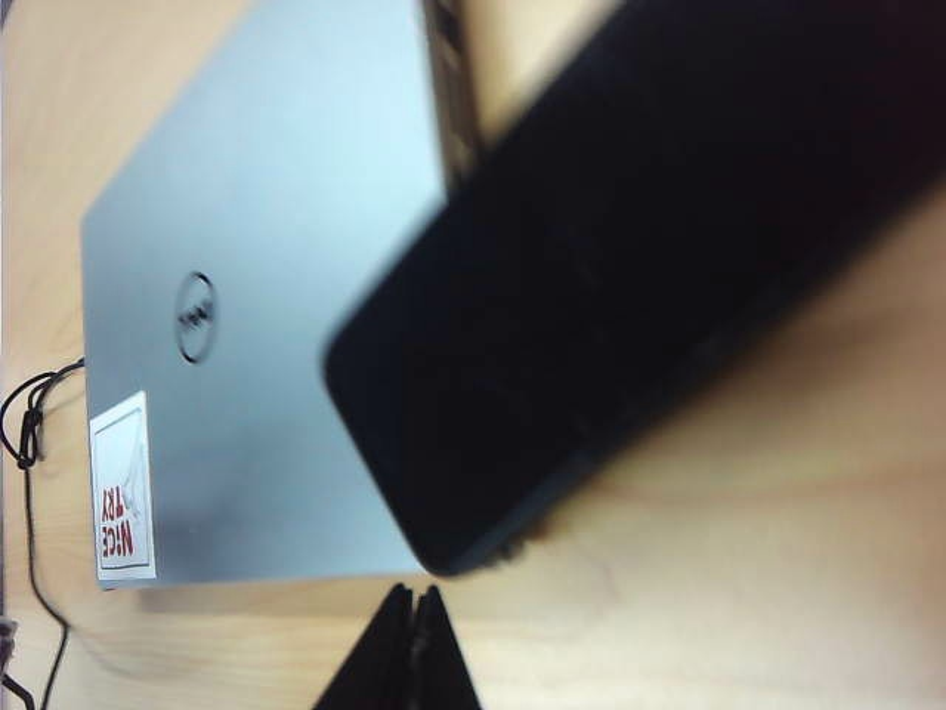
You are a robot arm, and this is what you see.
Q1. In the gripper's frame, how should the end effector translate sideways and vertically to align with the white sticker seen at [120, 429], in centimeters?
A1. Left by 18.7 cm; down by 14.1 cm

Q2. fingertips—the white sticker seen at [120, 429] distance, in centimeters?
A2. Roughly 32.1 cm

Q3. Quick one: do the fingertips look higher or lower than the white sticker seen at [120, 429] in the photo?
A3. Lower

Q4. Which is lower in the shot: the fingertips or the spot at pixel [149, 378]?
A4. The fingertips

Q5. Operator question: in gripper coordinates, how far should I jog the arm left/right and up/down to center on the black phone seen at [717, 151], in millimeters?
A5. Right by 55 mm; up by 45 mm

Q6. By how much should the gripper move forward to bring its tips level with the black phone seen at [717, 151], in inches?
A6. Roughly 3.0 in

